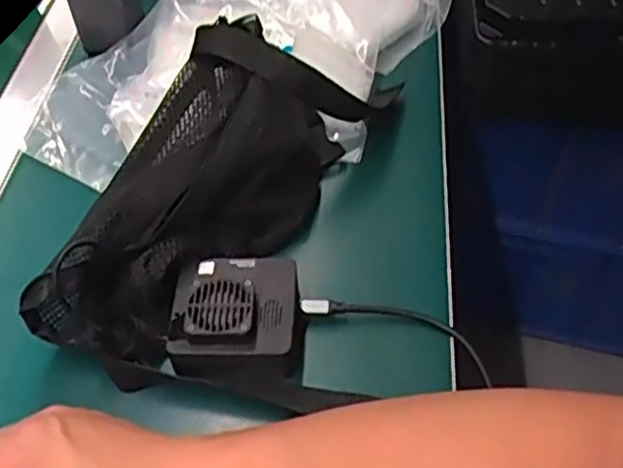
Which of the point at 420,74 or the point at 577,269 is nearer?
the point at 420,74

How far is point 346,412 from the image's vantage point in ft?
1.228

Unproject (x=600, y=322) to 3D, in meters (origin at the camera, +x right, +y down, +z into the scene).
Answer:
(0.461, 0.142, 1.129)

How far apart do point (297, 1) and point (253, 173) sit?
219 millimetres

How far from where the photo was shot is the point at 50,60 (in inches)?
25.03

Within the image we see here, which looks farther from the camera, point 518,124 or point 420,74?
point 518,124

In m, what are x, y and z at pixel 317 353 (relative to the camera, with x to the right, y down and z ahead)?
(0.004, 0.075, 0.449)

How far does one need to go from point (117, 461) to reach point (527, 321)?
94.2 centimetres

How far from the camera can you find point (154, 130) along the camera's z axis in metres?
0.494

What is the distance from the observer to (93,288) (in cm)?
43.3

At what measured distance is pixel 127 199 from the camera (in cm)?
44.1

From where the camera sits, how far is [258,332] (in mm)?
431

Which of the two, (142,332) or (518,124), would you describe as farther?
(518,124)

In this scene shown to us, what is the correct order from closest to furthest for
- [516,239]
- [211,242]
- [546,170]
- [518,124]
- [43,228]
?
[211,242] < [43,228] < [518,124] < [546,170] < [516,239]

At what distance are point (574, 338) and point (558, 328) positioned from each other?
0.108ft

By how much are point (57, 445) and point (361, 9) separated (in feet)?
1.382

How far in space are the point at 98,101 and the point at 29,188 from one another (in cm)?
9.1

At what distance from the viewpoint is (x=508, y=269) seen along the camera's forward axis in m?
1.078

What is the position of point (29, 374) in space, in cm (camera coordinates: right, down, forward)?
(-17.7, 8.8, 44.8)

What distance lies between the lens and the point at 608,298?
1073 millimetres

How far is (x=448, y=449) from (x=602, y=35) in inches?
17.96

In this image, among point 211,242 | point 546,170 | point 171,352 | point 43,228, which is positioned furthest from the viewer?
point 546,170

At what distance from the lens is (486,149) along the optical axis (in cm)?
87.1
